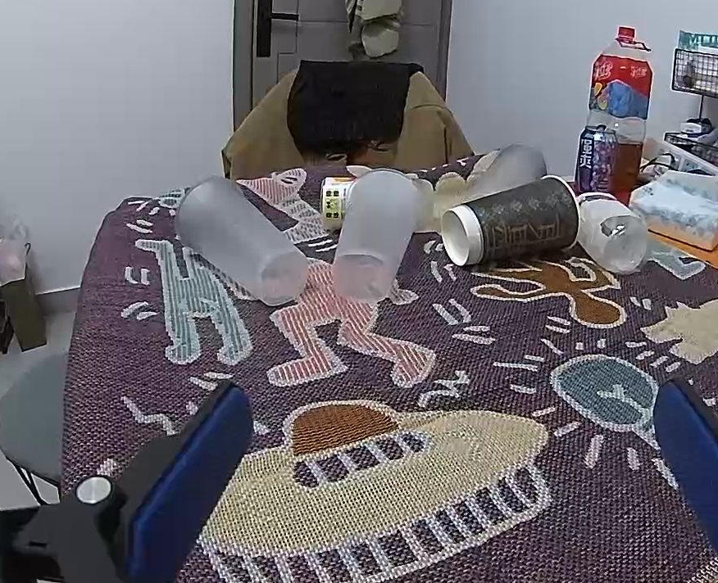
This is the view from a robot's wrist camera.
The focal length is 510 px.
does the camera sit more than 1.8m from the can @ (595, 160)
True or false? false
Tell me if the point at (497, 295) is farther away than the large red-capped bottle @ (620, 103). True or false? false
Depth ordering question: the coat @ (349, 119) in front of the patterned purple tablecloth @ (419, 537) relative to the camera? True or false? false
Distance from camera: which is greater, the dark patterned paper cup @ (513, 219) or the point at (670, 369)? the dark patterned paper cup @ (513, 219)
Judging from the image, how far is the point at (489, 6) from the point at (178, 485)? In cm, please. roughly 198.8cm
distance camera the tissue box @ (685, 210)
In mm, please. roughly 583mm
